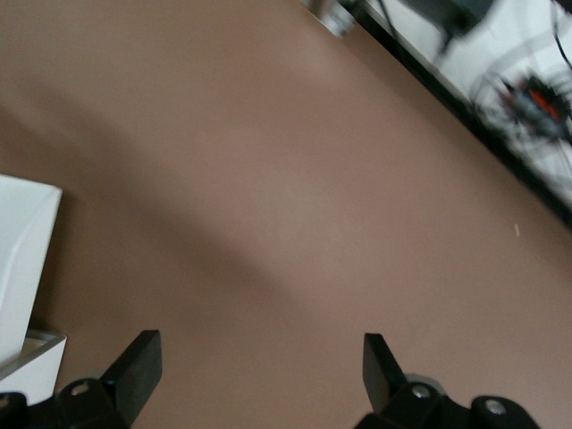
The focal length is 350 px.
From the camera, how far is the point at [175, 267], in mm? 478 millimetres
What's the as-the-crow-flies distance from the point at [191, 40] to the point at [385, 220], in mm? 372 millimetres
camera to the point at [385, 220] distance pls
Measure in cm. 50.3 centimetres
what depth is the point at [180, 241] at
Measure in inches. 18.8 inches
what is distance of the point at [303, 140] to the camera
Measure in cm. 49.1 centimetres
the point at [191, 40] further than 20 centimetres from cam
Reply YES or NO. YES
